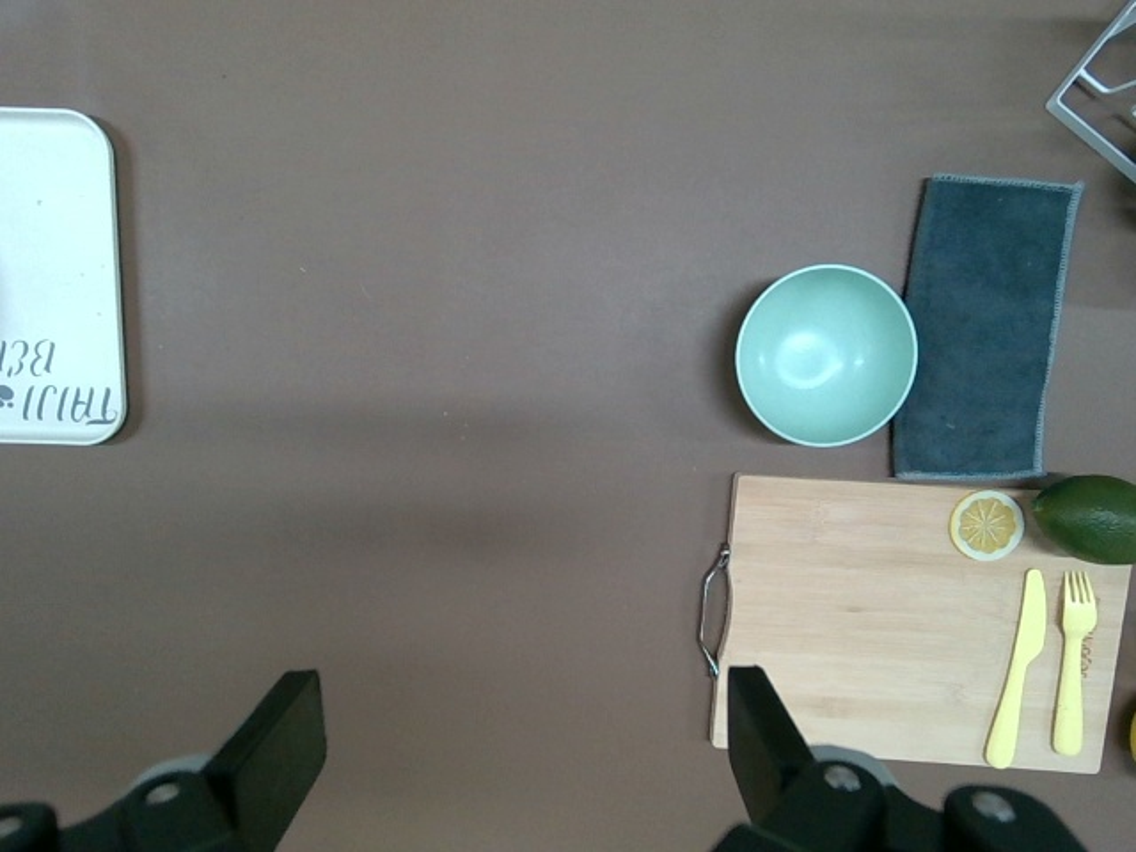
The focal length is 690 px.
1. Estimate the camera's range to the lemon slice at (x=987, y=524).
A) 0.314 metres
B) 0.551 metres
B
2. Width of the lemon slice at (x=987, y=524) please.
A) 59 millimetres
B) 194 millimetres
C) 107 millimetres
A
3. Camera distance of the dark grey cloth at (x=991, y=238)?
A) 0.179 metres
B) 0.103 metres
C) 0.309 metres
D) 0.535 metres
D
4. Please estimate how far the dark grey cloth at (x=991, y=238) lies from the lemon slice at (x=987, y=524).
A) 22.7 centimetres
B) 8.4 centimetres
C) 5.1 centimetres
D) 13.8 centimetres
A
